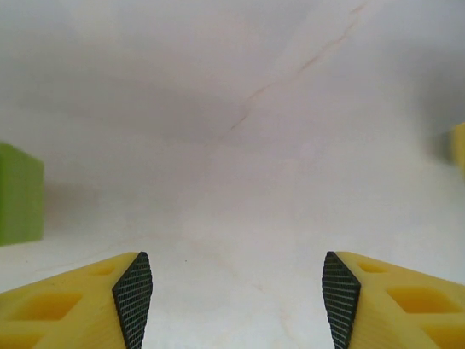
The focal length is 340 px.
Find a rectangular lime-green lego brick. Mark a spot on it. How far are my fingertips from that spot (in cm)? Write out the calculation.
Where the fingertips would meet: pixel (237, 268), depth: about 9.4 cm
Rectangular lime-green lego brick: pixel (6, 190), depth: about 10.2 cm
Ahead = object depth - fingertip depth = 10.2 - 9.4 = 0.8 cm
Right of the fingertips: about -7.1 cm
Down from the fingertips: about -2.0 cm
Total distance = sqrt(ahead^2 + right^2 + down^2) = sqrt(0.8^2 + (-7.1)^2 + (-2.0)^2) = 7.4 cm
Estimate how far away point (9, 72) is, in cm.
17.9
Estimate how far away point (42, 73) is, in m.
0.182
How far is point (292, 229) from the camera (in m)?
0.195
